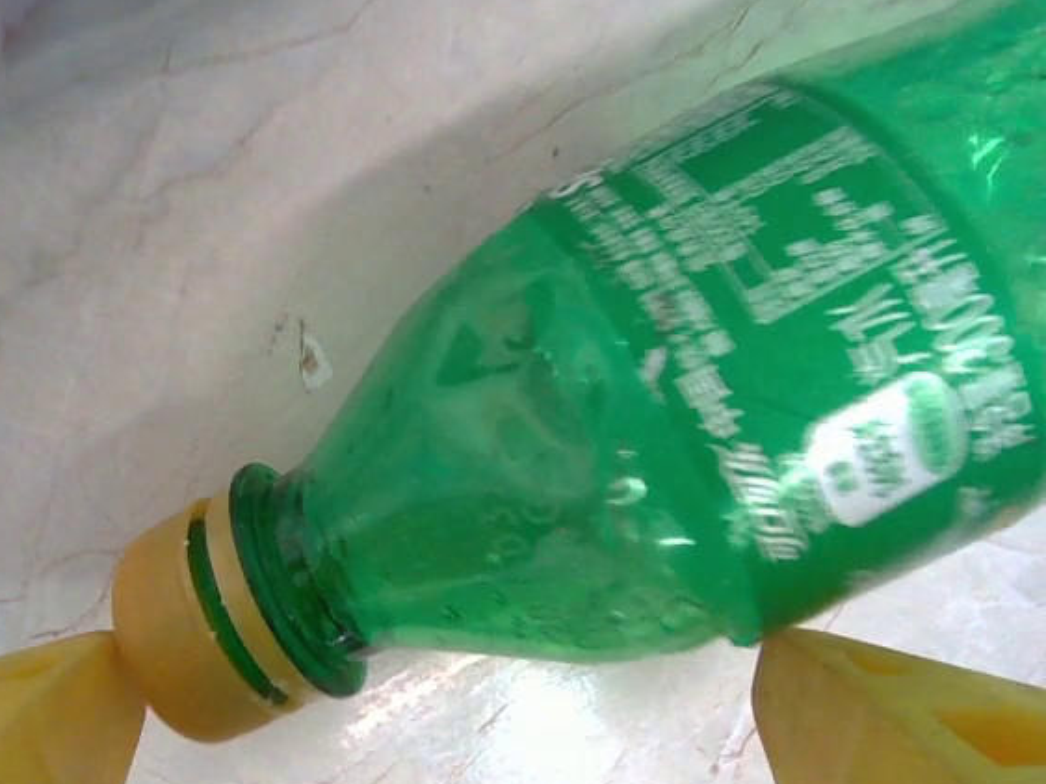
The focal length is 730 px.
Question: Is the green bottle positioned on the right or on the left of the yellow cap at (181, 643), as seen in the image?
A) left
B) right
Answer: B

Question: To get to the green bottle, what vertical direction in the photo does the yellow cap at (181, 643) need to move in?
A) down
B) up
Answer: B

